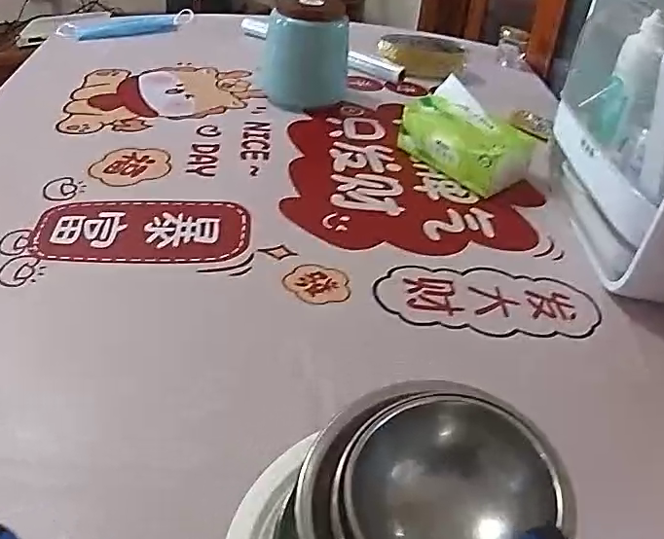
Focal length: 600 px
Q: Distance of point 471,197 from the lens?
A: about 65.3 centimetres
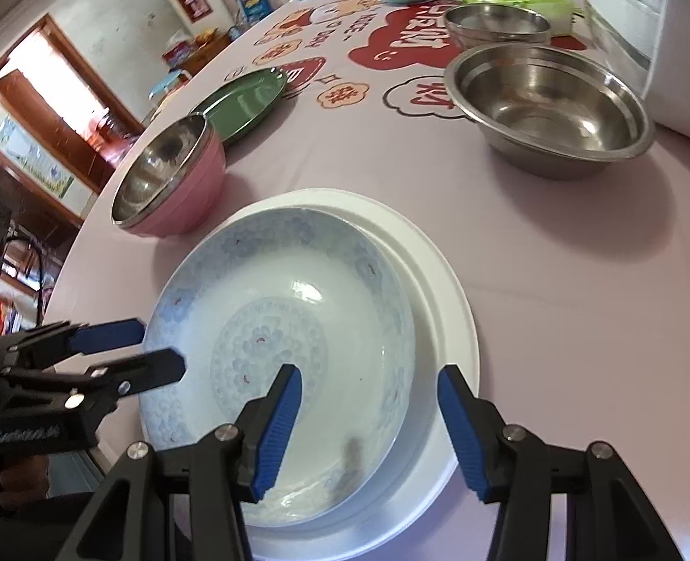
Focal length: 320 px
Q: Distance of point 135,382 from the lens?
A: about 11.8 centimetres
